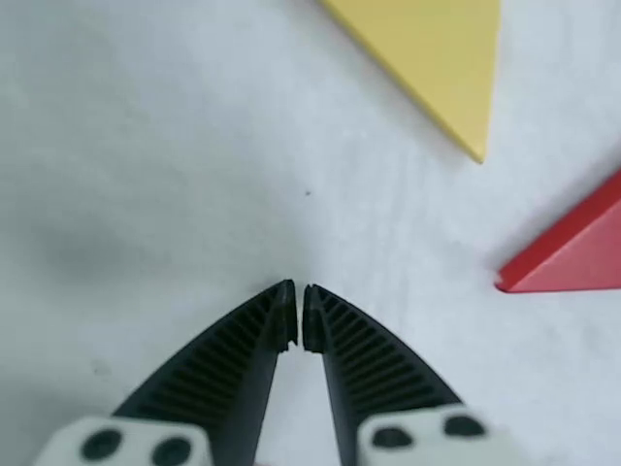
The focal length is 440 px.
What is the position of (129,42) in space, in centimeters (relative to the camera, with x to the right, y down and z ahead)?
(-4.4, -4.4, 10.1)

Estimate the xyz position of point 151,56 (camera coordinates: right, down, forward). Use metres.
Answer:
(-0.040, -0.041, 0.103)

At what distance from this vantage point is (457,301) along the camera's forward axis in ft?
0.414

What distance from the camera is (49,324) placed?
0.128 m

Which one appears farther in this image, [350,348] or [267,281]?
[267,281]

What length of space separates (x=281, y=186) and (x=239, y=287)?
3.2cm

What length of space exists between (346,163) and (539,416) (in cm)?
10.4

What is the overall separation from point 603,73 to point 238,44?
87mm

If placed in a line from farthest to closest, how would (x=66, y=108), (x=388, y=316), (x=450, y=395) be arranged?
(x=388, y=316) > (x=66, y=108) > (x=450, y=395)

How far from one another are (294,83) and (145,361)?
0.305 feet

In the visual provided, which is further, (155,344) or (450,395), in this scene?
(155,344)

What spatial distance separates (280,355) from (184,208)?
0.053 metres

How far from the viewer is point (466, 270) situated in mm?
123

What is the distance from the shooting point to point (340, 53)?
0.102 meters

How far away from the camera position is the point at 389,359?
0.096 metres

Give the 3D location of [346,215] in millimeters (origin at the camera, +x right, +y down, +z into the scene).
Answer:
(7, -5, 116)

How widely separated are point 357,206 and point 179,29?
0.060 meters

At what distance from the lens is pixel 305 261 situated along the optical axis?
12.1 cm

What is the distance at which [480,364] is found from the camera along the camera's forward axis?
13.4 cm

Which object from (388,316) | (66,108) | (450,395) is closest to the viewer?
(450,395)

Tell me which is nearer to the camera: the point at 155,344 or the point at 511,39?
the point at 511,39

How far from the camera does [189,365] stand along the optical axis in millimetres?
94

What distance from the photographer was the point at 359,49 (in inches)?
4.02
